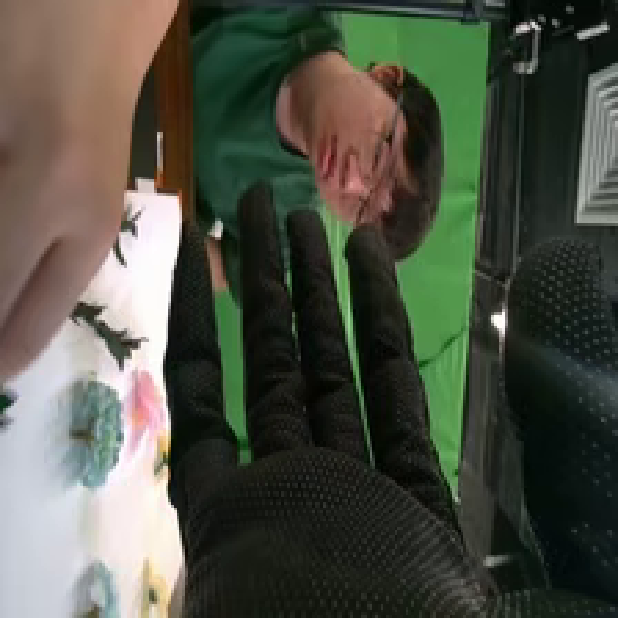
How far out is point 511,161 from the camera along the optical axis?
2.231 m

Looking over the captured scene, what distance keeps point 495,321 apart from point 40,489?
2453mm

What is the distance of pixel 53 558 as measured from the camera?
207 mm

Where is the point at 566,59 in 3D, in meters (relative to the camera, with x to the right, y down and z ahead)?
(1.505, -0.822, 1.825)

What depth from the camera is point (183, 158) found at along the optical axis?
42.4 centimetres

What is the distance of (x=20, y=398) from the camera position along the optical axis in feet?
0.597

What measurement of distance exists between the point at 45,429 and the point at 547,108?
2.538 m

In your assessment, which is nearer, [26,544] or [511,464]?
[26,544]

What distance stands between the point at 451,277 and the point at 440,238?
0.110 m

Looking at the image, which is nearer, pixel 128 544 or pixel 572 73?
pixel 128 544

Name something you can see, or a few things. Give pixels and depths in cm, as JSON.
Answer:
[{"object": "pink flower", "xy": [144, 409], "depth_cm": 30.6}, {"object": "green sprig", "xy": [108, 332], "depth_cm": 26.0}, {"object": "blue-green flower", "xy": [97, 431], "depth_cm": 21.6}]

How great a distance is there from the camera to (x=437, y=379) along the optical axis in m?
1.438

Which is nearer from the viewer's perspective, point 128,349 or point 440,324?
point 128,349

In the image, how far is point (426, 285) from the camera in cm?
139.1

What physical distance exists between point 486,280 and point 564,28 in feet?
6.757

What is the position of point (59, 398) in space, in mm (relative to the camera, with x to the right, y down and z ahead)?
(-173, 35, 211)

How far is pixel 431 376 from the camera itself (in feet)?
4.709

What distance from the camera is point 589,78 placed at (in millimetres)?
1665
